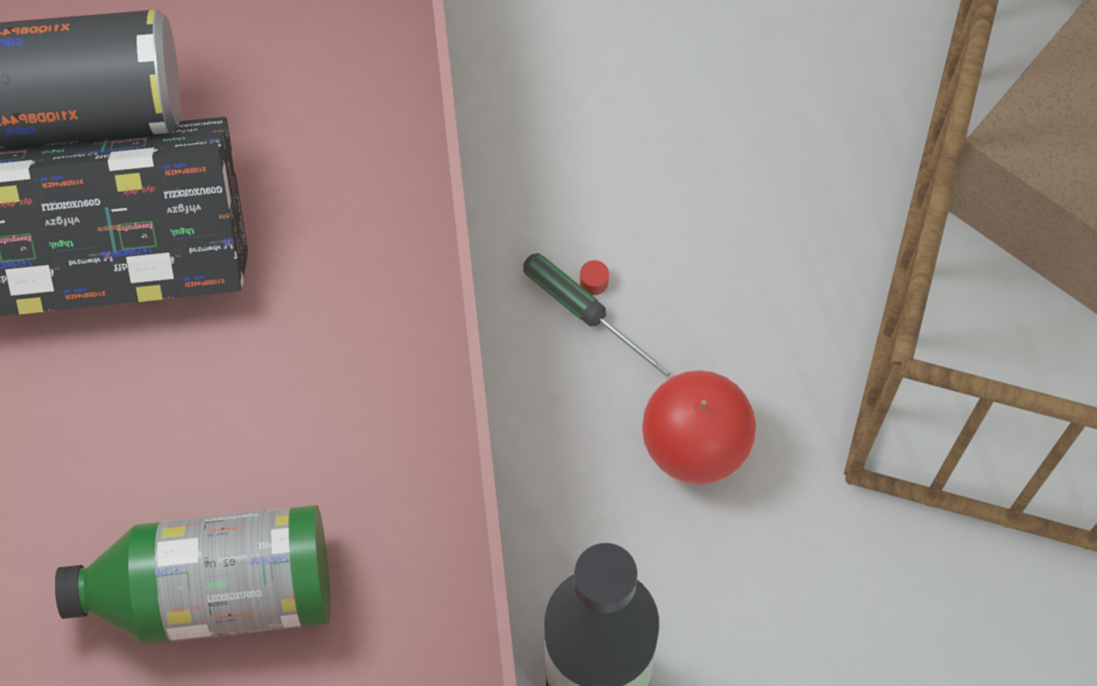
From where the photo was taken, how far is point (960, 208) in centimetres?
121.3

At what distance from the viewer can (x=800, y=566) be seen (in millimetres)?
1134

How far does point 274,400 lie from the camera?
1.17 meters

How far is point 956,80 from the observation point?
1161 mm

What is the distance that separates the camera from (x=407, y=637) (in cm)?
111.5

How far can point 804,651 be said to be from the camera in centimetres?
111.4

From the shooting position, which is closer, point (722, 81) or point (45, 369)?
point (45, 369)

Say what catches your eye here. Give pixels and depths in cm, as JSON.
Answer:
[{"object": "screwdriver", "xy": [577, 300], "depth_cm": 118.4}, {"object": "bottle", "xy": [601, 623], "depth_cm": 92.2}]

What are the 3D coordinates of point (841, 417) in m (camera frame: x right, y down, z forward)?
(0.181, 0.046, 1.171)

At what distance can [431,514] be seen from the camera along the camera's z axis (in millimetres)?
1145

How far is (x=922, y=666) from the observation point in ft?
3.64

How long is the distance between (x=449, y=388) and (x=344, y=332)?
0.255ft

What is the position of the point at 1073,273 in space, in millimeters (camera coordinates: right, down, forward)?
(327, -44, 1178)

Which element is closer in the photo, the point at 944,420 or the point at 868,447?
the point at 868,447

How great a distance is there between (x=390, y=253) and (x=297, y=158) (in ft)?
0.31

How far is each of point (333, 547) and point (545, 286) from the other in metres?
0.21

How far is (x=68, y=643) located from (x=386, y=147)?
376 millimetres

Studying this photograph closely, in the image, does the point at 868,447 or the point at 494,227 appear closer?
the point at 868,447
